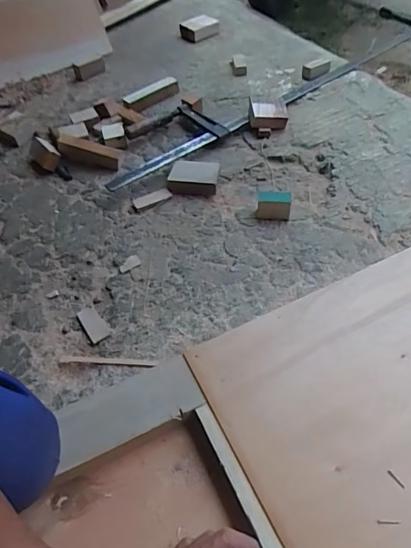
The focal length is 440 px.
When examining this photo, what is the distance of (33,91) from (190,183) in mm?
573

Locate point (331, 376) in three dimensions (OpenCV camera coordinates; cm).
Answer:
(14.4, 11.8, 48.9)

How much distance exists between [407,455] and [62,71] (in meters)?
1.217

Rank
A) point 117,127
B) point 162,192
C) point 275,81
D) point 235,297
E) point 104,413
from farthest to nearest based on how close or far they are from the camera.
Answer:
1. point 275,81
2. point 117,127
3. point 162,192
4. point 235,297
5. point 104,413

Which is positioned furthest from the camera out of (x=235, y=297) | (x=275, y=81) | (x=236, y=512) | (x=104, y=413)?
(x=275, y=81)

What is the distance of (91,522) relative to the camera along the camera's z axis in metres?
0.443

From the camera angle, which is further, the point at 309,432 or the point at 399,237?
the point at 399,237

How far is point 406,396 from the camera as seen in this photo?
467mm

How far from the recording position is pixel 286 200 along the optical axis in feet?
2.586

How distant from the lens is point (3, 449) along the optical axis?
1.183ft

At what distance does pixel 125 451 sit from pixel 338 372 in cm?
25.8

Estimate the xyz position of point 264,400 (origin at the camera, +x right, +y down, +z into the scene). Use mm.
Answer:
(66, 141, 478)

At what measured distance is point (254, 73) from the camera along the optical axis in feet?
3.877

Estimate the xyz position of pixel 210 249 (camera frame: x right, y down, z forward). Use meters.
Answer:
(0.009, -0.043, 0.780)

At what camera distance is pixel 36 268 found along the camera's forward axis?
0.781 meters

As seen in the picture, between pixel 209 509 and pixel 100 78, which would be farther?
pixel 100 78

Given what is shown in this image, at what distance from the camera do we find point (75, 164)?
963 millimetres

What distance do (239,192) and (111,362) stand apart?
0.445 meters

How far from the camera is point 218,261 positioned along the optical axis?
29.80 inches

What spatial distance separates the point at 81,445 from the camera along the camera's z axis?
0.458 meters

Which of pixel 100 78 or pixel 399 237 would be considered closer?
pixel 399 237

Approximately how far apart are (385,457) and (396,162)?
2.115 feet

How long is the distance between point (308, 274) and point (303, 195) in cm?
22.8
